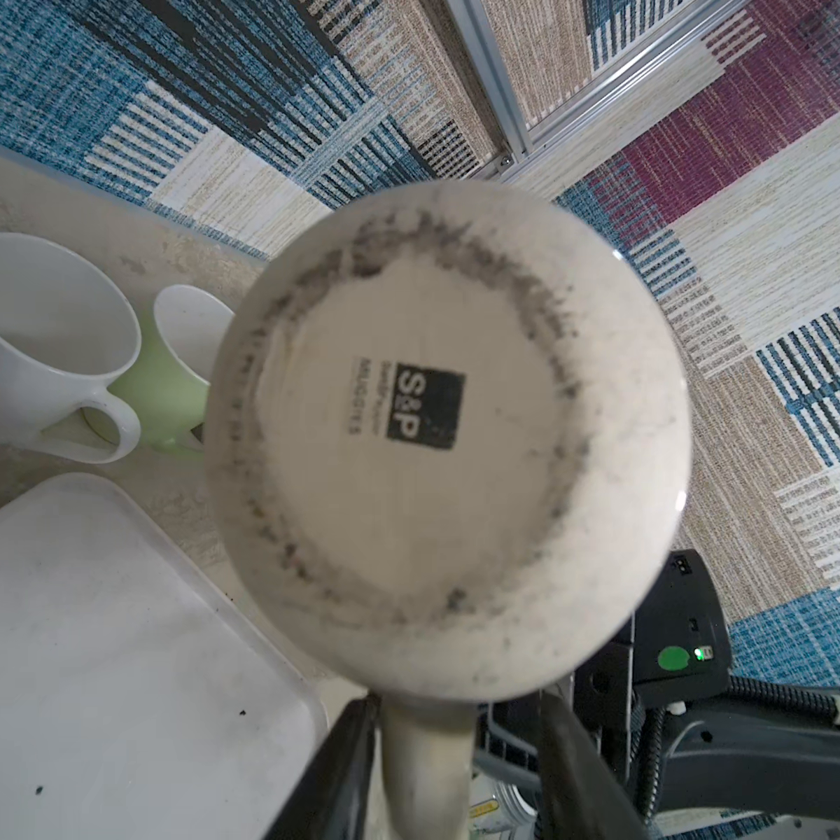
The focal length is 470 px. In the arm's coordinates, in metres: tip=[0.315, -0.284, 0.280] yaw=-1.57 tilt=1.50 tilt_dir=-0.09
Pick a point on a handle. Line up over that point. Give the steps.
Handle: at (430, 757)
Where the gripper would land: left of the picture
Offset right in the picture ≈ 0.000 m
Offset up in the picture ≈ -0.012 m
Picture right, in the arm's axes = (cos(yaw), sin(yaw)) = (cos(-1.57), sin(-1.57)) = (0.001, -1.000)
Picture up, in the arm's axes = (-sin(yaw), cos(yaw)) = (1.000, 0.001)
Move = offset right × picture right + offset up × picture up = 0.000 × (0.001, -1.000) + (-0.012) × (1.000, 0.001) = (-0.012, 0.000) m
New position = tip + move = (0.315, -0.284) + (-0.012, 0.000) = (0.303, -0.284) m
Length of the move = √((-0.012)² + 0.000²) = 0.012 m
Lined up before the move (within 0.02 m)? 0.012 < 0.02, so yes
